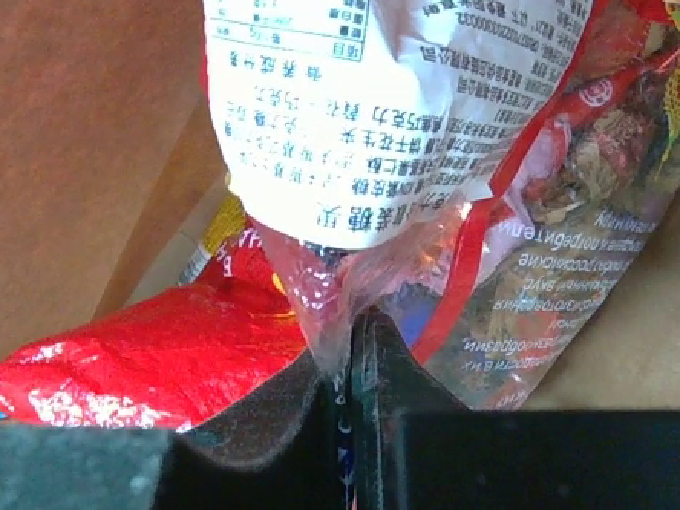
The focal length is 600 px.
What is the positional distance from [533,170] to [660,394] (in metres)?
0.116

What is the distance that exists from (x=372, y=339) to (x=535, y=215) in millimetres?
70

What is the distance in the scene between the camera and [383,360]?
107 millimetres

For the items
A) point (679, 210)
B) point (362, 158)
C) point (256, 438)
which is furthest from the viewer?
point (679, 210)

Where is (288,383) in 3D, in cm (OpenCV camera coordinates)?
(-0.8, 2.1, 9.7)

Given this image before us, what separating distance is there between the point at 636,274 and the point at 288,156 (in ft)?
0.593

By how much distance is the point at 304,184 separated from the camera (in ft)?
0.332

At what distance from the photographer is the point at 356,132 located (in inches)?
3.80

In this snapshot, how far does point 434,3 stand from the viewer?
100 mm

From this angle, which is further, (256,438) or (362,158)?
(362,158)

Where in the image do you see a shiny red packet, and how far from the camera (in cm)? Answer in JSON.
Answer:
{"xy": [129, 353], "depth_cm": 15.0}

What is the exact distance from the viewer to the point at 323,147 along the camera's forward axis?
3.88 inches

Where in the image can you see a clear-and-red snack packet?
[434, 115]

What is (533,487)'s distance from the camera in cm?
3.1

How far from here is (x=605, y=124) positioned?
0.165 metres

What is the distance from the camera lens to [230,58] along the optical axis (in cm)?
9.4

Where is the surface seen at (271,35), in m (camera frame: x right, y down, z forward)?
(-0.010, -0.033, 0.092)

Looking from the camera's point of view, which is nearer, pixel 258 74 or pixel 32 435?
pixel 32 435

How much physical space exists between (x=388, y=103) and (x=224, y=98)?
0.085 feet
